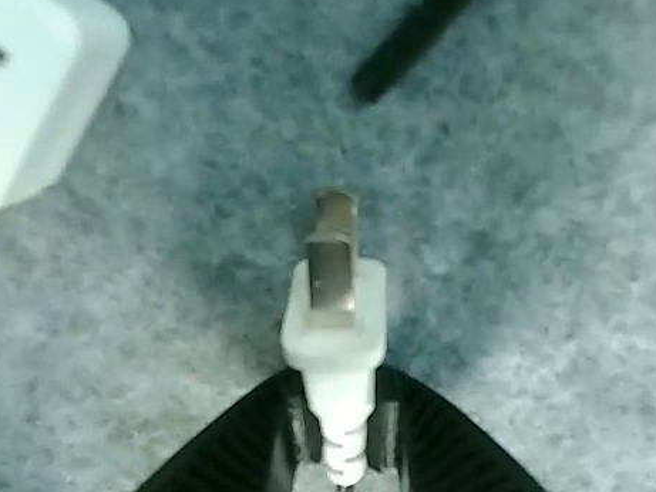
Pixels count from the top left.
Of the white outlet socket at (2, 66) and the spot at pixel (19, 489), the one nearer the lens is the white outlet socket at (2, 66).
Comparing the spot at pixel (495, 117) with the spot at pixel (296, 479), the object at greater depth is the spot at pixel (296, 479).
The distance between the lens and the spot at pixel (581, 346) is eight centimetres.
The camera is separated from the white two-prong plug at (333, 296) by eight centimetres.
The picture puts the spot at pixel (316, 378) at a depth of nine centimetres.
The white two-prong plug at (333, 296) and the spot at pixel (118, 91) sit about four centimetres from each other.
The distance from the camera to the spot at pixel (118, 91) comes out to eight centimetres.
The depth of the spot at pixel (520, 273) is eight centimetres.
